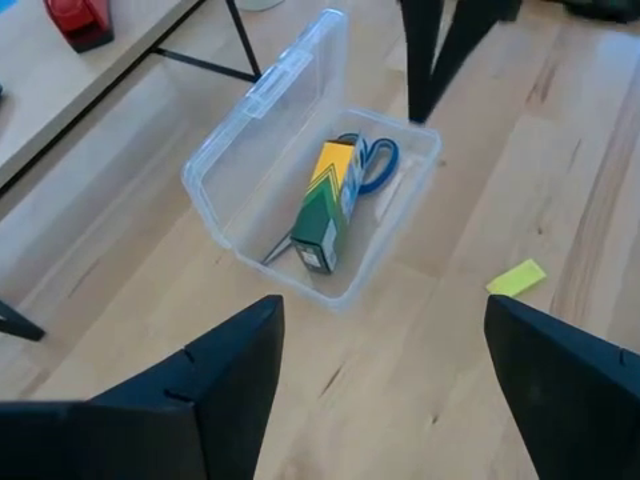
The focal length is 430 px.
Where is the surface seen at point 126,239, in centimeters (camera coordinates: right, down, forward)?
(-21.4, 0.0, 48.7)

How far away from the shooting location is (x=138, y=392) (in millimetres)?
63

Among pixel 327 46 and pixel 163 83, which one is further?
pixel 163 83

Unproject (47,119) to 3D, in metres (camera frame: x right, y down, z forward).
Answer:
(-0.231, -0.102, 0.376)

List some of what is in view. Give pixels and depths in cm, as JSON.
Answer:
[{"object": "blue-handled scissors", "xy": [379, 160], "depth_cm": 47.9}, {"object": "yellow-green printed box", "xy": [328, 200], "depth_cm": 36.8}]

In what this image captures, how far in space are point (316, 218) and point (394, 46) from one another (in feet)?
1.106

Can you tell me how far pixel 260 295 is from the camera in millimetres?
421

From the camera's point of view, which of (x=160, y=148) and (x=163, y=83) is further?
(x=163, y=83)

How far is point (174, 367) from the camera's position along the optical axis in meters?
0.071

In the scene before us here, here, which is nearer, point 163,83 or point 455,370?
point 455,370

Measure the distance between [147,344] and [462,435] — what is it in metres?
0.294

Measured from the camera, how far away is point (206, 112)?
0.572m

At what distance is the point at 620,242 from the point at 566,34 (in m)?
0.305

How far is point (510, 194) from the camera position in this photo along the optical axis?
0.428 meters

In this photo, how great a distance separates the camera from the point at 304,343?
389 millimetres

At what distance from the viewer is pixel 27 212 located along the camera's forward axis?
1.750 feet

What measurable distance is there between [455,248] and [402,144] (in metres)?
0.143

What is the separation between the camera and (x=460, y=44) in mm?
228
